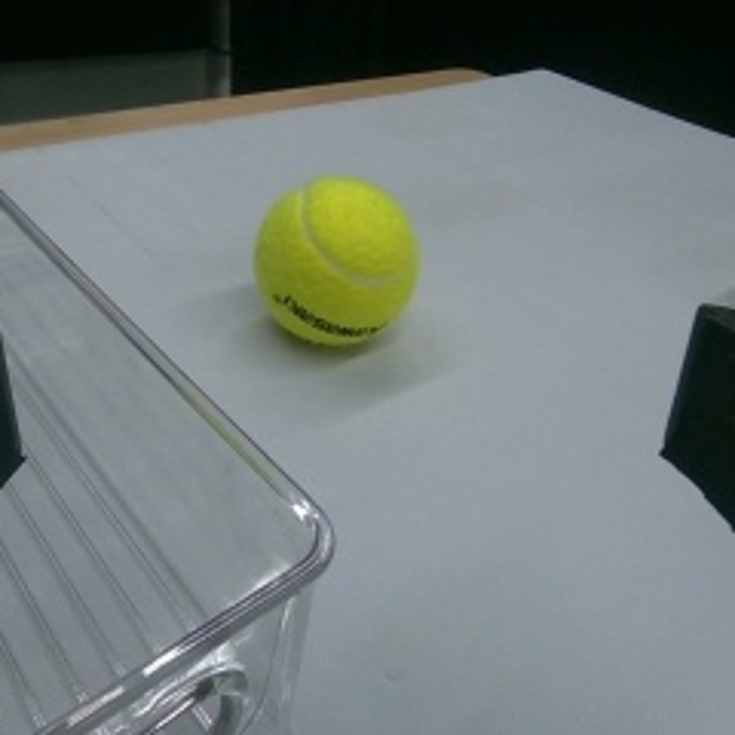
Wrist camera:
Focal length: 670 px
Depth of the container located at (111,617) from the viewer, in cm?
~17.5 cm
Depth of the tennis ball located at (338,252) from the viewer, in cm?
~24.3 cm
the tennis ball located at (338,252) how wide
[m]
~0.064 m
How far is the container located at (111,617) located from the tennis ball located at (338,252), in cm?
~14.2 cm
